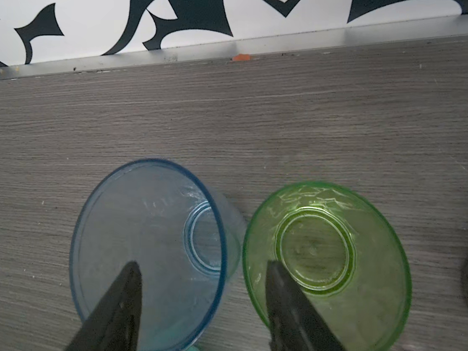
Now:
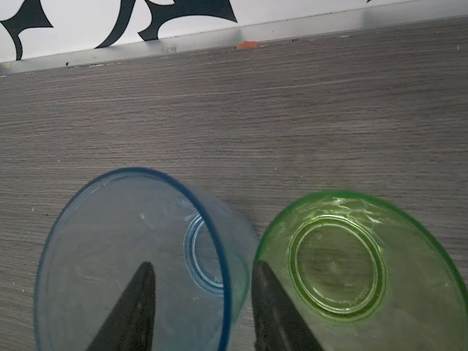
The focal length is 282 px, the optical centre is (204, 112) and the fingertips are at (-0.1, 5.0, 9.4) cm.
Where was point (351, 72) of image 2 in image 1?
[331, 84]
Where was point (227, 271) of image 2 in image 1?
[225, 252]
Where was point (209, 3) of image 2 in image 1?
[209, 20]
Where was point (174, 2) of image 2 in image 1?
[177, 17]
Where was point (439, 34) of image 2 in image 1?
[406, 54]
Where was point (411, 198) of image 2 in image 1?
[379, 193]
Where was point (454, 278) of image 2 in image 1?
[401, 256]
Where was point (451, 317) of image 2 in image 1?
[399, 289]
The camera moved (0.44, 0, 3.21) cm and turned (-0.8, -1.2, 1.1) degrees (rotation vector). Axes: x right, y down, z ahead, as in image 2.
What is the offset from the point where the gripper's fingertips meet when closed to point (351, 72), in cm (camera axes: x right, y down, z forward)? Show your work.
Same point in image 1: (331, 84)
Lens distortion: small
Without the rotation = (331, 84) rotated by (0.8, 1.2, -1.1) degrees = (338, 77)
Shift in x = 338 - 351 = -13 px
Pixels from centre = 338 - 204 = 134 px
Depth = (focal length * move right - pixels from centre * move ahead) / shift = (282 * 0.44 - 134 * 3.21) / (-13) = (124.08 - 430.14) / (-13) = -306.06 / (-13) = 23.5 cm
Right of the camera = (x - centre x) * depth / focal length = (351 - 204) * 23.5 / 282 = 12.2 cm
Down from the camera = (y - centre y) * depth / focal length = (72 - 112) * 23.5 / 282 = -3.3 cm
Offset = (right, down, depth) - fingertips = (12.2, -3.3, 23.5) - (-0.1, 5.0, 9.4) = (12.3, -8.3, 14.1) cm
Between the fingers? no
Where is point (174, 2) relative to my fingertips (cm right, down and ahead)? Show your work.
Same point in image 1: (177, 17)
Lens distortion: small
Without the rotation = (177, 17) rotated by (0.8, 1.2, -1.1) degrees = (181, 13)
Shift in y = 13 - 2 = 11 px
Pixels from centre = 13 - 112 = -99 px
Depth = (focal length * move down - pixels from centre * move ahead) / shift = (282 * 0 - (-99) * 3.21) / 11 = (0 - (-317.79)) / 11 = 317.79 / 11 = 28.9 cm
Right of the camera ≈ -3.1 cm
Down from the camera ≈ -10.6 cm
Offset = (right, down, depth) - fingertips = (-3.1, -10.6, 28.9) - (-0.1, 5.0, 9.4) = (-3.0, -15.6, 19.5) cm
Between the fingers? no
